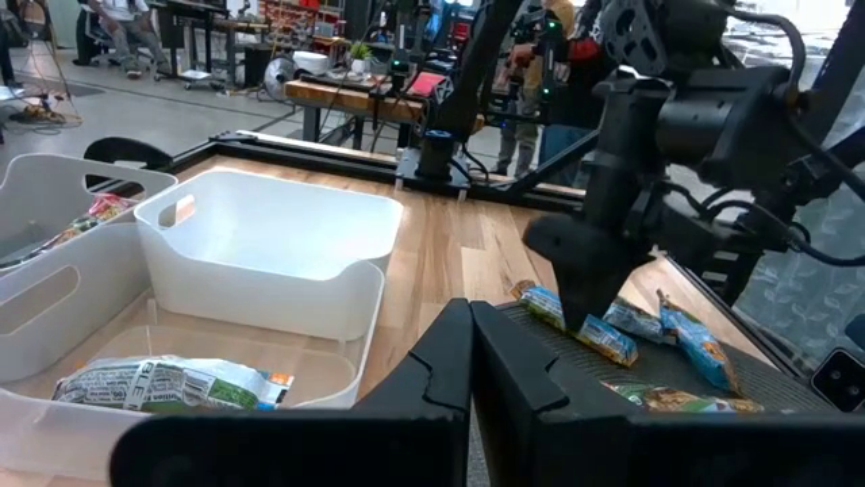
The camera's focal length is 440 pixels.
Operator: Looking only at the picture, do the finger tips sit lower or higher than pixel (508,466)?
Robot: Higher.
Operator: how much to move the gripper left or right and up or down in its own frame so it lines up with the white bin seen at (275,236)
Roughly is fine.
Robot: 18 cm left, 9 cm down.
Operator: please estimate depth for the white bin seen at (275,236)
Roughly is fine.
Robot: About 45 cm.
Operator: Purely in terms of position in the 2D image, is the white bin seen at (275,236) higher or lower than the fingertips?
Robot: Higher.
